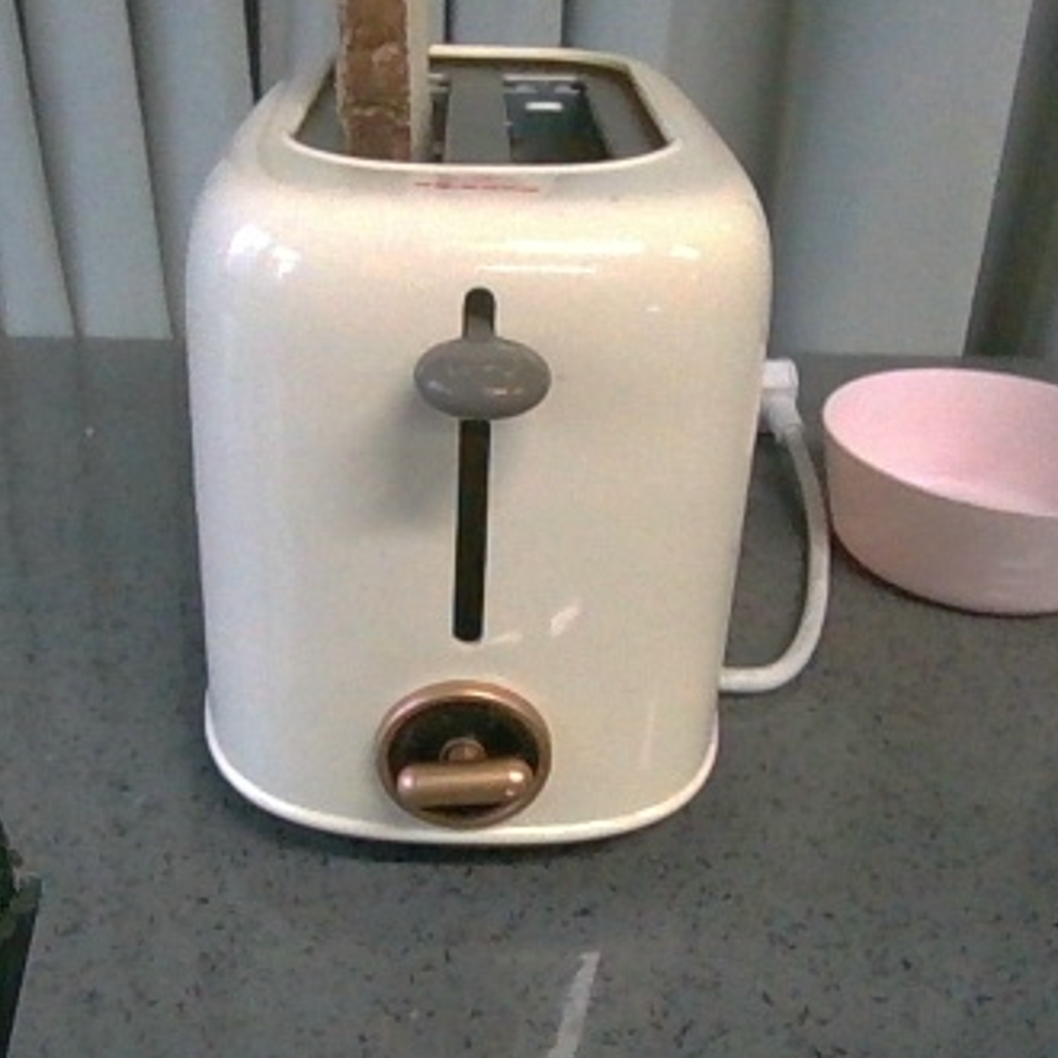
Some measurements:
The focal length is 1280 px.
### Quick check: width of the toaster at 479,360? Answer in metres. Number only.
0.118

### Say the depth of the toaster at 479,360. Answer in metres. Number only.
0.225

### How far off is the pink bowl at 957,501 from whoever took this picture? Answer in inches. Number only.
15.5

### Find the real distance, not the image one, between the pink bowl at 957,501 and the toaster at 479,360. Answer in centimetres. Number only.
23.1

